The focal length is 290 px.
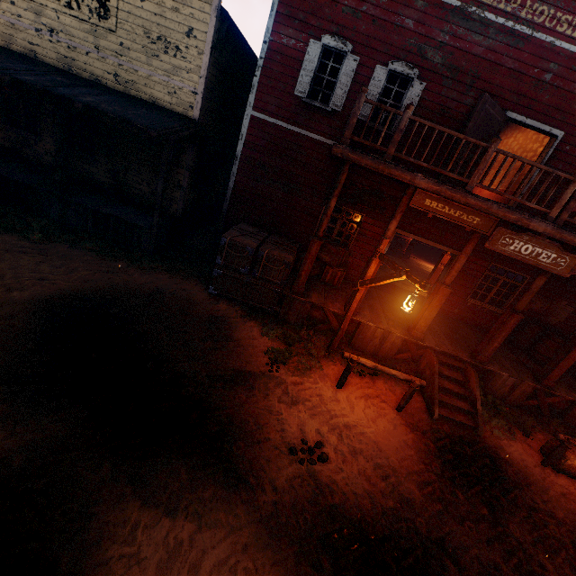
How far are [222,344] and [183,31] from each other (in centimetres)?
902

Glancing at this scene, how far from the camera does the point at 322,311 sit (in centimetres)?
841

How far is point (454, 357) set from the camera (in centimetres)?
822

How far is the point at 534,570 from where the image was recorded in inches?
178

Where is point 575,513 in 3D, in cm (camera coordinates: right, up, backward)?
(580, -455, -581)

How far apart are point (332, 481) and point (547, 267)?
6.60 metres

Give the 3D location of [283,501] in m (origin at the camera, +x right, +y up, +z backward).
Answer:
(-0.06, -3.11, -4.18)

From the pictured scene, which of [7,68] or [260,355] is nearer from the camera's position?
[260,355]

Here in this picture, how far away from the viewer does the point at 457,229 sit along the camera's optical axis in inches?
376

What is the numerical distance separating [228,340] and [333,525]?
162 inches

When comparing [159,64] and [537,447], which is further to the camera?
[159,64]

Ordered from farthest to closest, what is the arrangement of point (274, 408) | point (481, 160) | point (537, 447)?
point (537, 447)
point (481, 160)
point (274, 408)

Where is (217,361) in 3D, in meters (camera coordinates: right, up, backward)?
(-1.53, -1.58, -6.22)

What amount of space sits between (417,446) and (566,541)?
2758 millimetres

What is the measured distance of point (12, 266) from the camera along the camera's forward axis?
22.0ft

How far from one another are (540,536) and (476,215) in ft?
20.1

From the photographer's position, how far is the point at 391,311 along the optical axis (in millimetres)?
9297

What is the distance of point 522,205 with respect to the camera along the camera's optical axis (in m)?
9.03

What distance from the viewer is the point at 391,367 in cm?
812

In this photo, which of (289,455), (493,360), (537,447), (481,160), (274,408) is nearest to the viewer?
(289,455)

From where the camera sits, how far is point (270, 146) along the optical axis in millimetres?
9320

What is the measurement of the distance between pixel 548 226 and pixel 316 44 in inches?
298

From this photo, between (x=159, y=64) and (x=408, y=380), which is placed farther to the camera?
(x=159, y=64)
